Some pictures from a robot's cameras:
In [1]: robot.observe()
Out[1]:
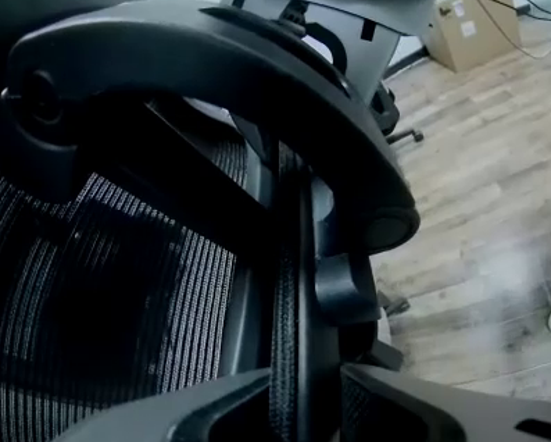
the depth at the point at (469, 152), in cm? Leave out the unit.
86.2
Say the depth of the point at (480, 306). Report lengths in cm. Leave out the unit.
54.2
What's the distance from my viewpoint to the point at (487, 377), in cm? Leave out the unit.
38.7
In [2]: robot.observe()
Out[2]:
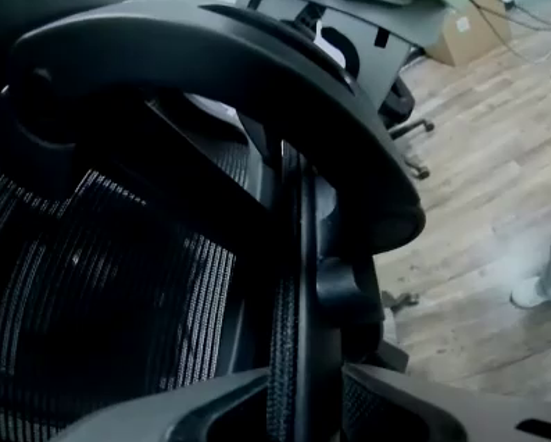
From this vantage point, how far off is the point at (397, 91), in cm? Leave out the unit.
83.1
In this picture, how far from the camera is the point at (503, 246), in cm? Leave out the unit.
56.5
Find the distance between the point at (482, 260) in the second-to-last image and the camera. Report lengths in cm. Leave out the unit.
61.7
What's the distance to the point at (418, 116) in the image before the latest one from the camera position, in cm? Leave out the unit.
125.8
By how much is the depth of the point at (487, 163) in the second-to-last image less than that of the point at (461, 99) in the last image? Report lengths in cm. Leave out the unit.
28.2
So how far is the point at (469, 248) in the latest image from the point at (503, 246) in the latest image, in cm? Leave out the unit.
14.8
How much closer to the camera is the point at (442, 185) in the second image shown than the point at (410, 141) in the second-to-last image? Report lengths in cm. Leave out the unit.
29.7
